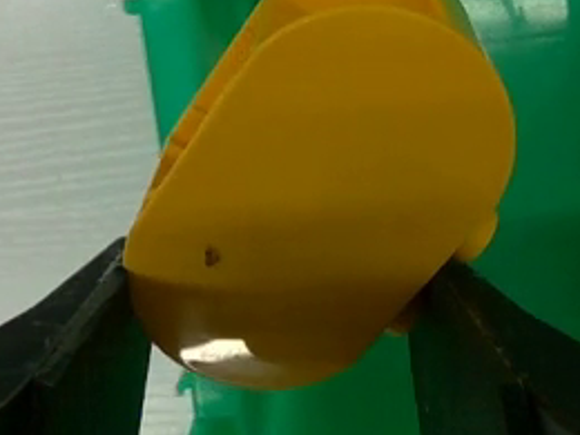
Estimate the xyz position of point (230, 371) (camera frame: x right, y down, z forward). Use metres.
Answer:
(-0.008, 0.022, 0.128)

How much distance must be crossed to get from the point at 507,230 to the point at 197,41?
0.115m

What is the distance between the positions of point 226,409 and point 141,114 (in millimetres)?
94

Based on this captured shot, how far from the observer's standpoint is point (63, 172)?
0.238 meters

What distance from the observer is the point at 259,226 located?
0.118 meters

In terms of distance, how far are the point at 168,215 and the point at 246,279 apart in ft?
0.046

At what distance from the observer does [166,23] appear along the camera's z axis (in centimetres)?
15.1

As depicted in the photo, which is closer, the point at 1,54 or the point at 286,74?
the point at 286,74

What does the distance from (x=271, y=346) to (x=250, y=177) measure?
2.6cm

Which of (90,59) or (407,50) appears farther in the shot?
(90,59)

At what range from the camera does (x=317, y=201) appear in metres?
0.116

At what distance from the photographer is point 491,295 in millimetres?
116

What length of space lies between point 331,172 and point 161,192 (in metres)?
0.022

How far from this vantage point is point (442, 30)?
0.104 m

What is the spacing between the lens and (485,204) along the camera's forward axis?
0.115 m

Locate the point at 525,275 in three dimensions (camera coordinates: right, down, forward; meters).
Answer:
(0.062, 0.015, 0.233)

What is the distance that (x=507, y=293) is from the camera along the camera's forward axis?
9.10 inches

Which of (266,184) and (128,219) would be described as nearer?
(266,184)

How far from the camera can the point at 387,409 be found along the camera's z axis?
217 mm

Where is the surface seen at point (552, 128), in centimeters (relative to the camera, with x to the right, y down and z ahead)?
(6.8, -2.3, 22.8)
